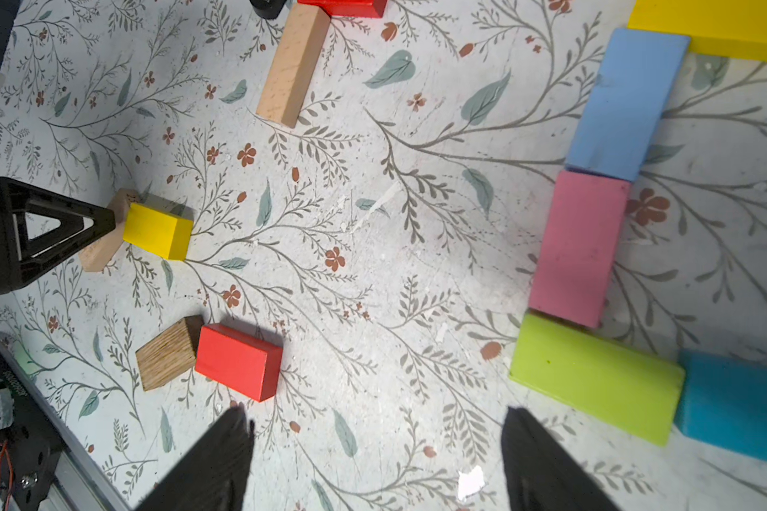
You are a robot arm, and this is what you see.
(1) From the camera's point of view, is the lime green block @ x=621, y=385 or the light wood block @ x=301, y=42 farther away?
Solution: the light wood block
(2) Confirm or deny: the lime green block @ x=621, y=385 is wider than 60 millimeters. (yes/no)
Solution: no
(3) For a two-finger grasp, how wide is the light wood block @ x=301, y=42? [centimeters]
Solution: around 2.8 centimeters
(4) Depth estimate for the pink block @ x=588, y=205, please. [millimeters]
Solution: around 163 millimeters
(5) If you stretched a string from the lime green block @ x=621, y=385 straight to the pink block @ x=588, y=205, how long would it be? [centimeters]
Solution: around 7.0 centimeters
